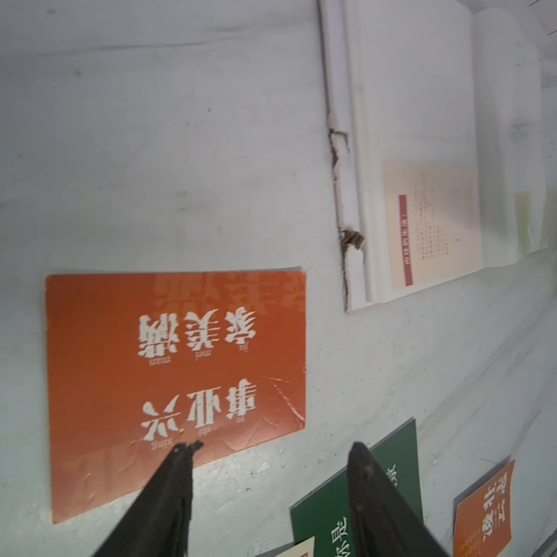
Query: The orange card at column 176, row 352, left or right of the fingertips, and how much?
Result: Left by 4 cm.
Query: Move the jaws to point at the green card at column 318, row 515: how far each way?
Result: Right by 4 cm, down by 15 cm.
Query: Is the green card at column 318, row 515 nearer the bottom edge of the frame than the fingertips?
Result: Yes.
